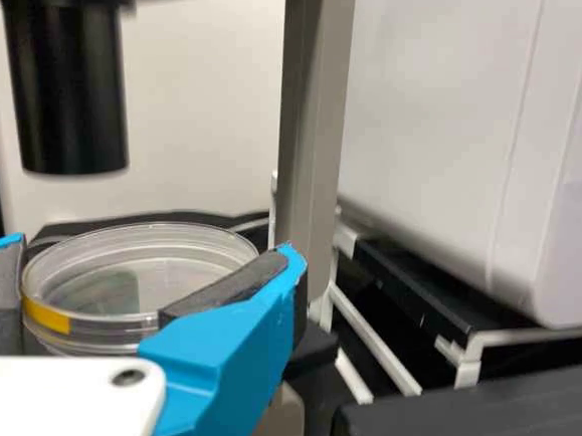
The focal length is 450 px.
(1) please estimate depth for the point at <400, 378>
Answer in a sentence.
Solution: The camera's distance to the point at <400, 378> comes out to 37.2 cm.
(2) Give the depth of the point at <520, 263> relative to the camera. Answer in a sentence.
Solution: In this image, the depth of the point at <520, 263> is roughly 25.6 cm.
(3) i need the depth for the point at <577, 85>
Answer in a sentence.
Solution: In camera coordinates, the point at <577, 85> has a depth of 22.2 cm.
